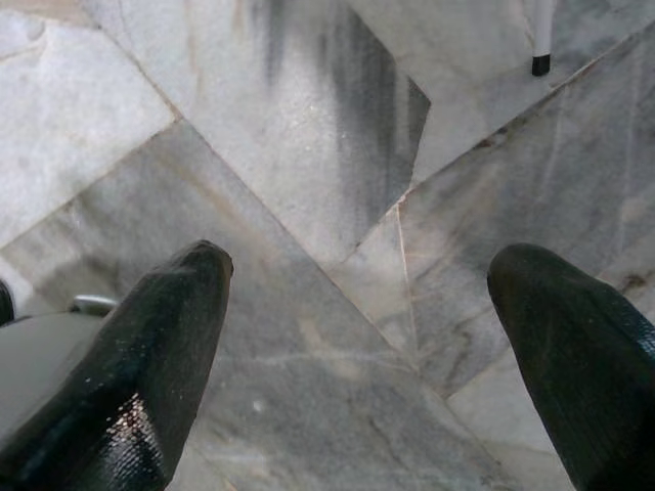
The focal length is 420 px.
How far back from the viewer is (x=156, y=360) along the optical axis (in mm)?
61

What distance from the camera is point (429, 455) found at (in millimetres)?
682

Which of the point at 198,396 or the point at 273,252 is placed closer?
the point at 198,396

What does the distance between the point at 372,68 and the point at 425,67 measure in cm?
8.9

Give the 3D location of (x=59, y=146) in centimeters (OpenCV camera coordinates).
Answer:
(-37.1, -13.1, 57.2)

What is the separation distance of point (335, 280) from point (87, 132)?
1.356ft

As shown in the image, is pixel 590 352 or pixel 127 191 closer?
pixel 590 352

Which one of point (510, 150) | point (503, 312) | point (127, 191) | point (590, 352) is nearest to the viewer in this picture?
point (590, 352)

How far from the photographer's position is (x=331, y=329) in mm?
644

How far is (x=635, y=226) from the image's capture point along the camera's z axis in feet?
2.410

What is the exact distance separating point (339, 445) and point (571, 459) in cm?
64.9

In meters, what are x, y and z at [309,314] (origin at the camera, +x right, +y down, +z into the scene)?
(-0.028, 0.113, 0.637)

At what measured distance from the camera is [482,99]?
680 millimetres

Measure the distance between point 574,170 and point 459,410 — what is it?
0.455 m

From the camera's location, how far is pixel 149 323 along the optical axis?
64mm

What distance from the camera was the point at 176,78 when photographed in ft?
1.965

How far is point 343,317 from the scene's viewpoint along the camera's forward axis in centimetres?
64.7

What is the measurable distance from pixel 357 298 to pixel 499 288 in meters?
0.558

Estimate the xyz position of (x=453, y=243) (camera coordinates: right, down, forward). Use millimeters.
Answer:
(206, 5, 676)

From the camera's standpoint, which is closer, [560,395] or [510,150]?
[560,395]

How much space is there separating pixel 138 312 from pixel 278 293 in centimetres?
56.6

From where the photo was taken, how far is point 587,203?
0.717 meters

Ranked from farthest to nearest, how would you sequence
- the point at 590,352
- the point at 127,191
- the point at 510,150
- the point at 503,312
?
the point at 510,150 > the point at 127,191 > the point at 503,312 > the point at 590,352
